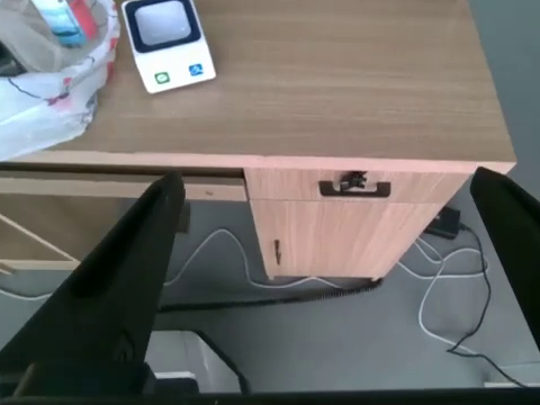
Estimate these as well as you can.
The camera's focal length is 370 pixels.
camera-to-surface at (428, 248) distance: 114.5 cm
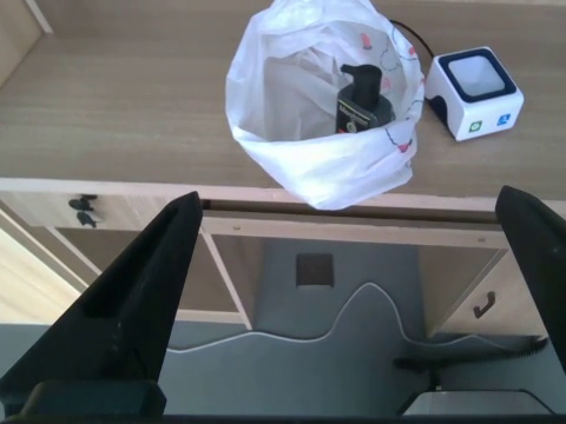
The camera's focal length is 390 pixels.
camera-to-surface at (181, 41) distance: 70.0 cm
